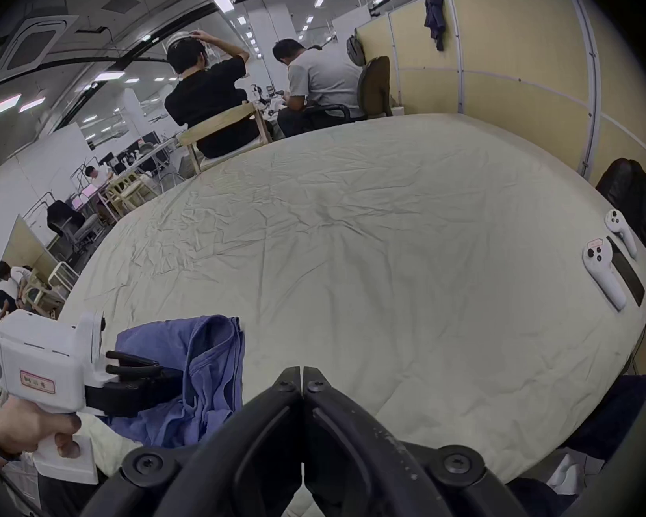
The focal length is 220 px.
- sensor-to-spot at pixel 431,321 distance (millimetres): 227
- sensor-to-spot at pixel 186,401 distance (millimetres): 181
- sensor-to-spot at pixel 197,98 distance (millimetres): 884
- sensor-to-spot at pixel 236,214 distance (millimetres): 500
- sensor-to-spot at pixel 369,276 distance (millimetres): 292
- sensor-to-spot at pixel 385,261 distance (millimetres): 302
